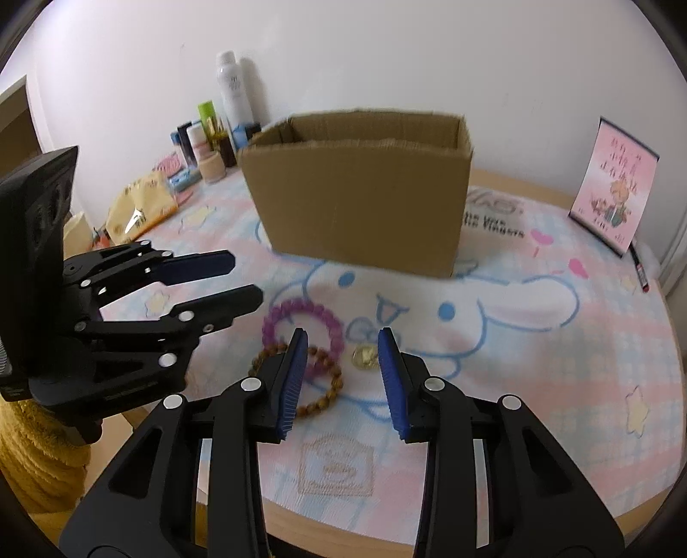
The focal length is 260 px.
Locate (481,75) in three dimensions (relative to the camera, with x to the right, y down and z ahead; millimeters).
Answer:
(206, -290, 268)

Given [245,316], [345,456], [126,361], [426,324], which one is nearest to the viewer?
[126,361]

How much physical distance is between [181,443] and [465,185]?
18.4cm

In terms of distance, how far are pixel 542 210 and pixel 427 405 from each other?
338 mm

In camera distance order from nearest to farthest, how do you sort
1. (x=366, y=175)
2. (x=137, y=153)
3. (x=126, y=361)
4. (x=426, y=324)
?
(x=126, y=361) → (x=366, y=175) → (x=426, y=324) → (x=137, y=153)

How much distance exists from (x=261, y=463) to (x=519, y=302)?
23.8 cm

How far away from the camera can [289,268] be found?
0.823 ft

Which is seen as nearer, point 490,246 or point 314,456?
point 314,456

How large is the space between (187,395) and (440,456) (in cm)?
19.4

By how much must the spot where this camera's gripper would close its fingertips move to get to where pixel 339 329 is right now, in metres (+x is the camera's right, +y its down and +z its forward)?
(-0.003, 0.007, 0.067)

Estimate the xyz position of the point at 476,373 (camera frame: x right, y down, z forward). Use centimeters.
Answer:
(9.6, 7.3, 16.0)

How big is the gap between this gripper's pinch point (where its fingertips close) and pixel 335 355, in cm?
5.7

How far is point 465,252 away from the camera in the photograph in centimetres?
24.1

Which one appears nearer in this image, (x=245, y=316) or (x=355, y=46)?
(x=245, y=316)

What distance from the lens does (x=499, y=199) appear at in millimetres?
298

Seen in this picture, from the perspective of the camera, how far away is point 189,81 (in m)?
0.406

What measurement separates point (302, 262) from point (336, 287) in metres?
0.047

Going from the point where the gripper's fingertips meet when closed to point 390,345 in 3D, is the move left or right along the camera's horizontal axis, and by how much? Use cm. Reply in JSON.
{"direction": "right", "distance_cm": 2.0}

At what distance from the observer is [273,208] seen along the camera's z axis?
218 mm

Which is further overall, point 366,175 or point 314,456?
point 366,175

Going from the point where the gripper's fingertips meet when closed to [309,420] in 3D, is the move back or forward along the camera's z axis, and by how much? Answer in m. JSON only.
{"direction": "forward", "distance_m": 0.022}

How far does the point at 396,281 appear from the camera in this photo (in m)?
0.223

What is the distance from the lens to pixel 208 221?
0.332 m

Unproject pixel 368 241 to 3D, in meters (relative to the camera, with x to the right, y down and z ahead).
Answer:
(0.021, -0.024, 0.212)

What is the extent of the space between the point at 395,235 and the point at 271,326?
0.121 metres

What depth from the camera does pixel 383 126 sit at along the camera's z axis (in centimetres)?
22.0

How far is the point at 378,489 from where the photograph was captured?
0.380ft
